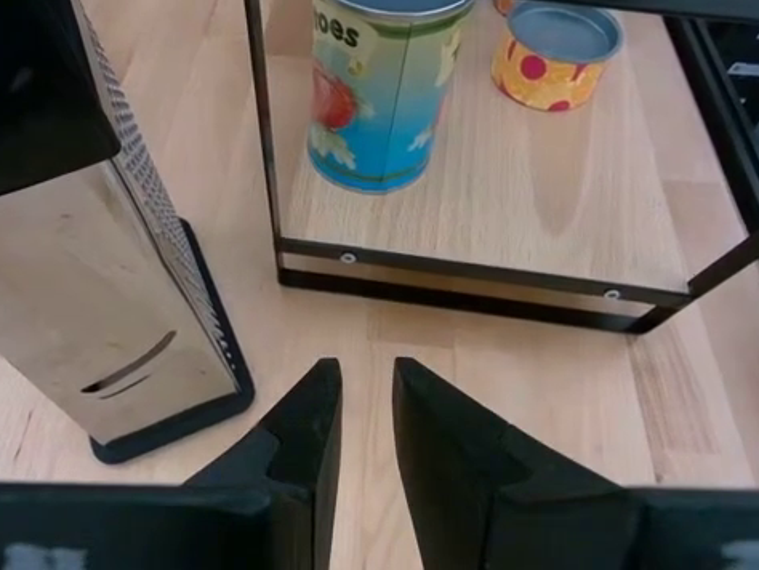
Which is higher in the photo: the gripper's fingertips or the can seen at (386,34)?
the can seen at (386,34)
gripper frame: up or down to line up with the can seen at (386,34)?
up
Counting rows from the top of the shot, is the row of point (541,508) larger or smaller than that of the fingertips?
larger
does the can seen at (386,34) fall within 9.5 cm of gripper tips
nope
